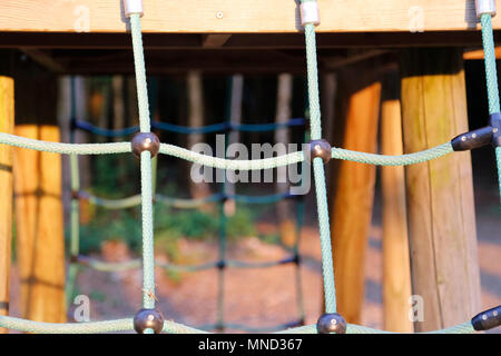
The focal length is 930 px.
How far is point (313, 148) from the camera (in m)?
1.450
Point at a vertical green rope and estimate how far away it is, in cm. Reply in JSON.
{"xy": [144, 165], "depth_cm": 144.0}
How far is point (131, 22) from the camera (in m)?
1.451
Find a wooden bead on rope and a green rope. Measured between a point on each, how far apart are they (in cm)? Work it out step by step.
Wooden bead on rope: at (148, 320), depth ≈ 137.6 cm
Green rope: at (318, 171), depth ≈ 144.5 cm
Difference in the image plane ≈ 33.9 cm
Depth difference = 144.5 − 137.6 = 6.9 cm
Distance = √(difference in the image plane² + depth difference²) = √(33.9² + 6.9²) = 34.6 cm
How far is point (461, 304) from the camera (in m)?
1.730
